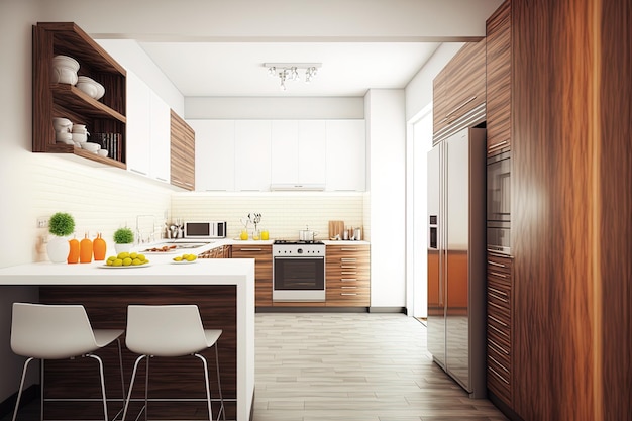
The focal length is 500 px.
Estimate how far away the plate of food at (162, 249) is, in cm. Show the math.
Edge pixels: (143, 250), (176, 248)
Real size ≈ 31.6 cm
Size in the image = √((176 − 143)² + (250 − 248)²) = 33 px
Depth = focal length × real size ÷ size in the image = 500 × 31.6 ÷ 33 = 478.8 cm
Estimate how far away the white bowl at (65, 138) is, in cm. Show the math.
Edge pixels: (55, 137), (72, 138)
Real size ≈ 11.1 cm
Size in the image = √((72 − 55)² + (138 − 137)²) = 17 px
Depth = focal length × real size ÷ size in the image = 500 × 11.1 ÷ 17 = 326.5 cm
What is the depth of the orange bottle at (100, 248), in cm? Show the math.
Edge pixels: (99, 233), (99, 261)
Real size ≈ 20.1 cm
Size in the image = 261 − 233 = 28 px
Depth = focal length × real size ÷ size in the image = 500 × 20.1 ÷ 28 = 358.9 cm
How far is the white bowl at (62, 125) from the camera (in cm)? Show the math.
Edge pixels: (53, 125), (72, 125)
Real size ≈ 13.1 cm
Size in the image = 72 − 53 = 19 px
Depth = focal length × real size ÷ size in the image = 500 × 13.1 ÷ 19 = 344.7 cm
